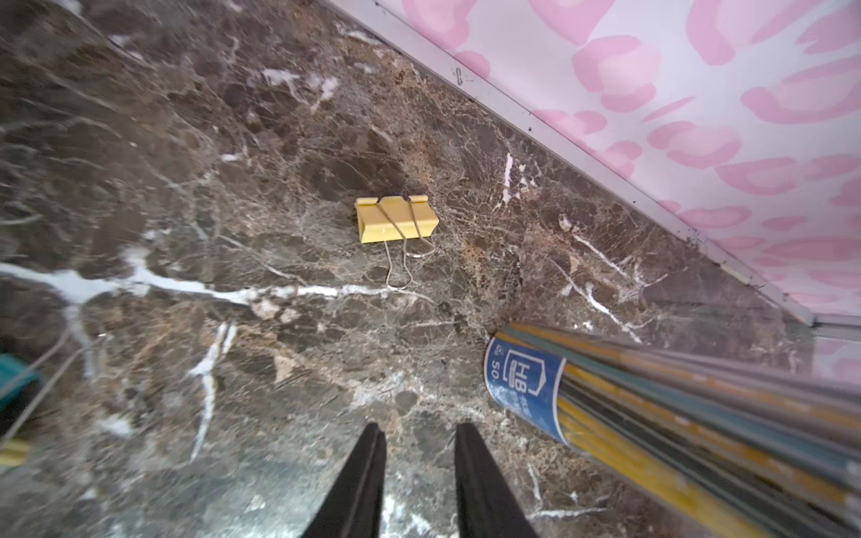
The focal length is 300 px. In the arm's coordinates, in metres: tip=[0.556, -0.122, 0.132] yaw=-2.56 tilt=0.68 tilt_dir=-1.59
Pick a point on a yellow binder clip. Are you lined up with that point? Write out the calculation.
Yellow binder clip: pixel (393, 219)
Where the gripper would land, going straight down: (350, 363)
Gap right in the image ≈ 0.021 m
Gap up in the image ≈ 0.087 m
Image right, in the arm's axes = (cos(yaw), sin(yaw)) = (cos(-2.56), sin(-2.56)) = (-0.836, -0.549)
Image up, in the arm's axes = (-sin(yaw), cos(yaw)) = (0.549, -0.836)
Move = gap right * image right + gap up * image up = 0.021 * (-0.836, -0.549) + 0.087 * (0.549, -0.836) = (0.030, -0.084) m
New position = tip + move = (0.556, -0.122) + (0.030, -0.084) = (0.586, -0.206) m
Distance to move = sqrt(0.030^2 + (-0.084)^2) = 0.089 m
Lined up (within 0.02 m)? 0.089 >= 0.02, so no
